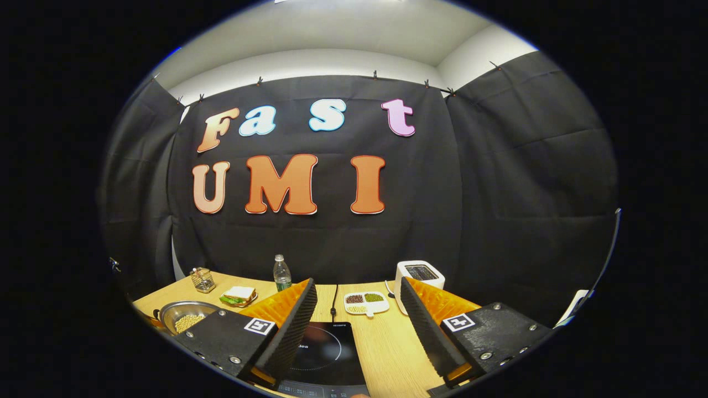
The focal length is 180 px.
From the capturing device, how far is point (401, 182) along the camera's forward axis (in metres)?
0.864

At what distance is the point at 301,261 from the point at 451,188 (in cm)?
90.9

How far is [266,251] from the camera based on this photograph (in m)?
0.774

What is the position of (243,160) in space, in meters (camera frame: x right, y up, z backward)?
(-0.578, 0.260, -0.761)

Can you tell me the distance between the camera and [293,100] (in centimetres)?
79.8

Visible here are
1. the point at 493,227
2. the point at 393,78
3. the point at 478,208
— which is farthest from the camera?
the point at 393,78

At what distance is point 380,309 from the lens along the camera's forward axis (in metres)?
0.484

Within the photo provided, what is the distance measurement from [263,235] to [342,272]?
44.2 centimetres

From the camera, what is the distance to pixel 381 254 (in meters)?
0.848

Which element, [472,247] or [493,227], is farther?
[472,247]

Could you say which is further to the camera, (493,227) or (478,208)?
(478,208)

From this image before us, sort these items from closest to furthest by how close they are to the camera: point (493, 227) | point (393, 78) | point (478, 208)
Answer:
point (493, 227)
point (478, 208)
point (393, 78)

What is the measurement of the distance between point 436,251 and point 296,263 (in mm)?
736

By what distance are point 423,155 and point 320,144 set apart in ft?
1.809

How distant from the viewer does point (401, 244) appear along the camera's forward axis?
0.860 m

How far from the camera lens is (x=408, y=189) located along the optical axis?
0.866 metres

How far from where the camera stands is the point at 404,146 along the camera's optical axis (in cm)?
87.2

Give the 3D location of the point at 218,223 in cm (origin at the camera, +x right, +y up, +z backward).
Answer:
(-72.7, -11.2, -73.7)

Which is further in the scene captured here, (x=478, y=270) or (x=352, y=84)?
(x=352, y=84)

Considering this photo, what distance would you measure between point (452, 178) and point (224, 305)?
1.311 m

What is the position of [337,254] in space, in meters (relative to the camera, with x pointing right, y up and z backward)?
(-0.083, -0.273, -0.821)

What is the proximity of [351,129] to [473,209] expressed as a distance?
2.669 ft

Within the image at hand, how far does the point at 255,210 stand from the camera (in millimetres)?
763
